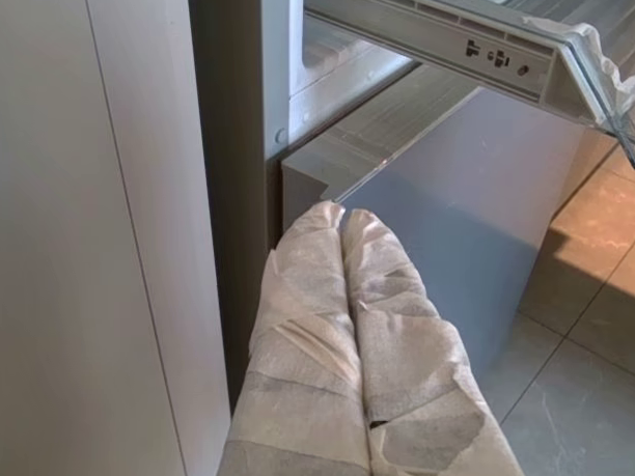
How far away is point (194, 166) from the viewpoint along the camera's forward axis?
1.462 feet

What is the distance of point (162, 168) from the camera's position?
1.378 ft

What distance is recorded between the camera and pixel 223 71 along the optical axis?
17.33 inches

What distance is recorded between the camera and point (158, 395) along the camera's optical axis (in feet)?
1.766

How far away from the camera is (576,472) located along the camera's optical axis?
1152mm

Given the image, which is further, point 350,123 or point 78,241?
point 350,123

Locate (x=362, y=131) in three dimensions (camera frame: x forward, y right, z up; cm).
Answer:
(50.9, 3.0, 7.9)

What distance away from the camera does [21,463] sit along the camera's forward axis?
441 millimetres

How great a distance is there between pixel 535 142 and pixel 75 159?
563mm

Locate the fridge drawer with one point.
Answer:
[549,23]

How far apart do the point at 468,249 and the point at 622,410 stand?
68.7cm

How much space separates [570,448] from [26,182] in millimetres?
1093

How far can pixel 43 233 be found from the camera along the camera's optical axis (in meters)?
0.366

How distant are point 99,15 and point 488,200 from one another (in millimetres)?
492

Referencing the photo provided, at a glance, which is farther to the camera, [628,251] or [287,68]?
[628,251]

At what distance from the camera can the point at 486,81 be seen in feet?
1.408

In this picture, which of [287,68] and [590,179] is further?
[590,179]

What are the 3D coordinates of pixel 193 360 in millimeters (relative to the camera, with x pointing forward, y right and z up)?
(559, -106, -101)
